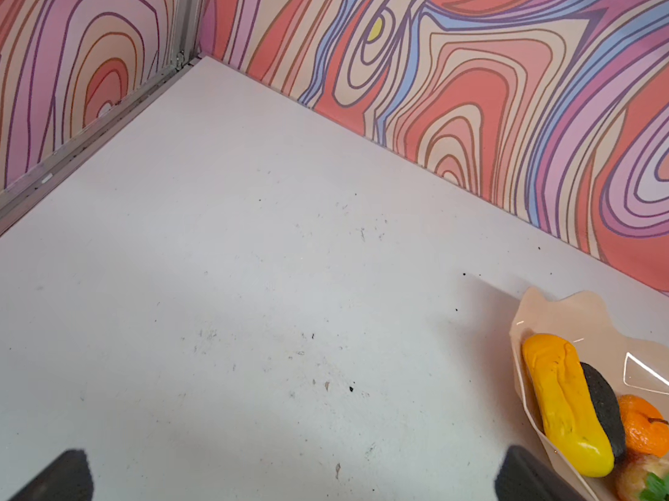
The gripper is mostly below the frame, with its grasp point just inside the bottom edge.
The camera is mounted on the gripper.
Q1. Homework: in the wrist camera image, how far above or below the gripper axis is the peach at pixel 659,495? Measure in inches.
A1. down by 9.4 inches

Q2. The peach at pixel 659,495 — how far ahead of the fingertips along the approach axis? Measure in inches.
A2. 5.9 inches

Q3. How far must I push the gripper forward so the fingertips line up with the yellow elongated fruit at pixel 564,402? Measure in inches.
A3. 8.2 inches

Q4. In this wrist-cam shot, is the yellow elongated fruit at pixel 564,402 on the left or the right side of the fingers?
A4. right

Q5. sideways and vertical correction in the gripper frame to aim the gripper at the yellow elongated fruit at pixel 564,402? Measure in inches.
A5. right by 10.1 inches, down by 7.9 inches

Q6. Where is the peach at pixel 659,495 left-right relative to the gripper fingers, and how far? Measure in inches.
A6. right by 12.2 inches

